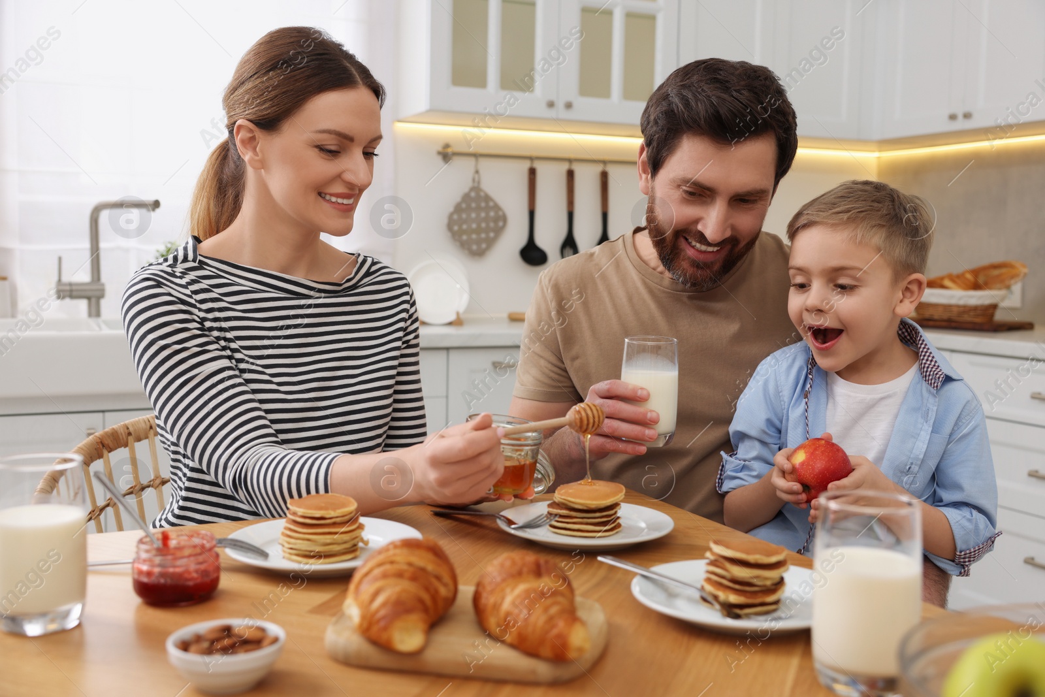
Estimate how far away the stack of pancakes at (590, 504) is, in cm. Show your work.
Edge pixels: (547, 507), (620, 507)
Actual span ≈ 9.4 cm
Apparent span = 620 − 547 = 73 px
Focal length ≈ 880 px
Distance = focal length × actual span ÷ apparent span = 880 × 9.4 ÷ 73 = 113.3 cm
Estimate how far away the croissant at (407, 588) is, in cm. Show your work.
Edge pixels: (435, 541), (367, 639)
Actual span ≈ 11.0 cm
Apparent span = √((435 − 367)² + (639 − 541)²) = 119 px
Distance = focal length × actual span ÷ apparent span = 880 × 11.0 ÷ 119 = 81.3 cm
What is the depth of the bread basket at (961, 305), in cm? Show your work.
Edge pixels: (918, 304), (997, 306)
Actual span ≈ 29.1 cm
Apparent span = √((997 − 918)² + (306 − 304)²) = 79 px
Distance = focal length × actual span ÷ apparent span = 880 × 29.1 ÷ 79 = 324.2 cm
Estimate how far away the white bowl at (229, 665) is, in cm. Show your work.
Edge pixels: (165, 649), (282, 649)
Actual span ≈ 9.7 cm
Apparent span = 282 − 165 = 117 px
Distance = focal length × actual span ÷ apparent span = 880 × 9.7 ÷ 117 = 73.0 cm
